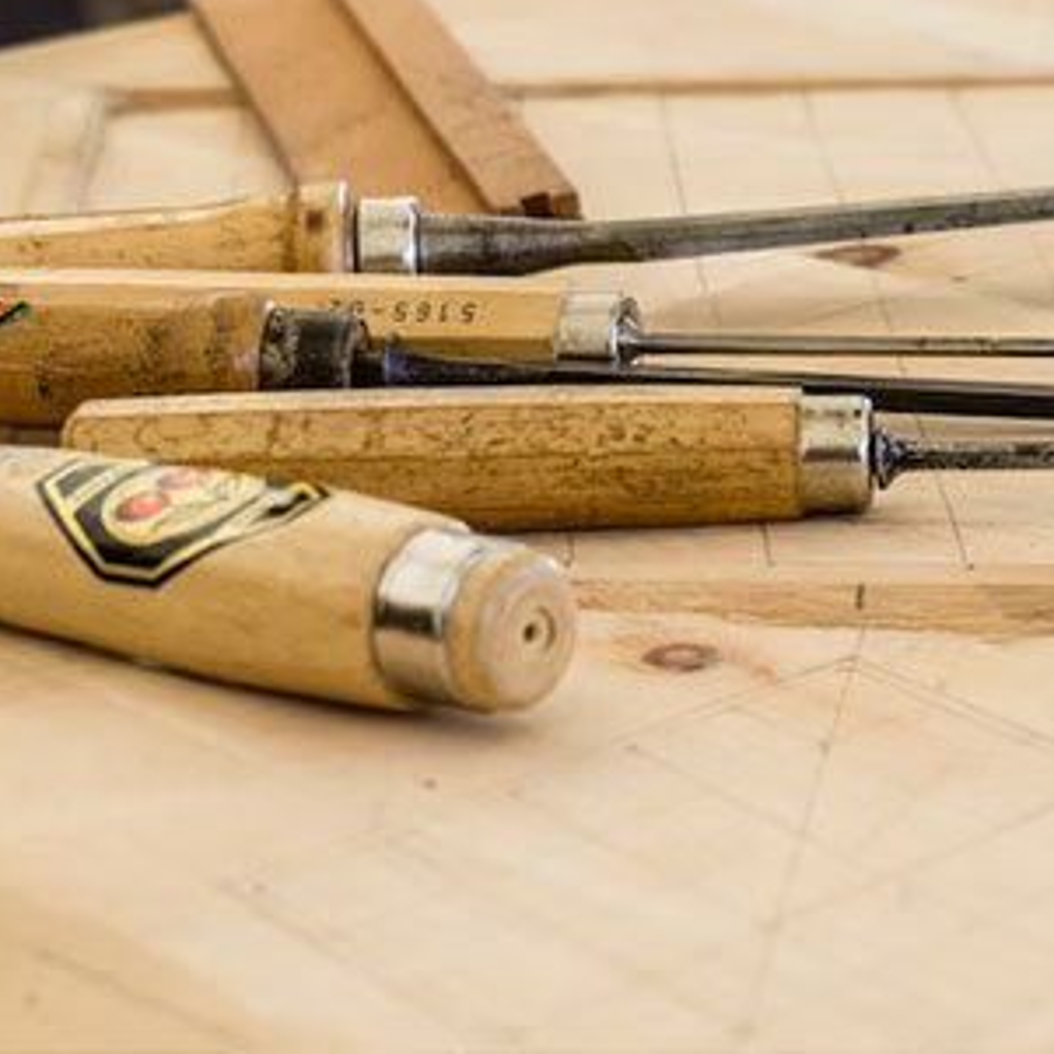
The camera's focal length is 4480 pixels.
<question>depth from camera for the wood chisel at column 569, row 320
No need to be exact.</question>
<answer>Roughly 73 cm</answer>
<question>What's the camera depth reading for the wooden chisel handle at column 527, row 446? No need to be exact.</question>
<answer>Roughly 68 cm</answer>
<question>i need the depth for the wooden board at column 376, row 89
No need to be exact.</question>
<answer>Roughly 92 cm</answer>
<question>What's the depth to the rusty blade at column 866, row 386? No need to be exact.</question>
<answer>Roughly 72 cm</answer>
